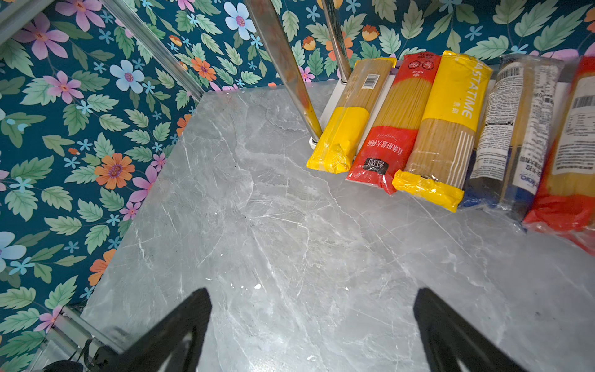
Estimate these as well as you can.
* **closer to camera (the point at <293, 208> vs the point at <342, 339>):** the point at <342, 339>
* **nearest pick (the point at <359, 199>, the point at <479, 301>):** the point at <479, 301>
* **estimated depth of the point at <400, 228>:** 0.38m
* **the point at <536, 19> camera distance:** 0.37m
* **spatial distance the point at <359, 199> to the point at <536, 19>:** 0.43m
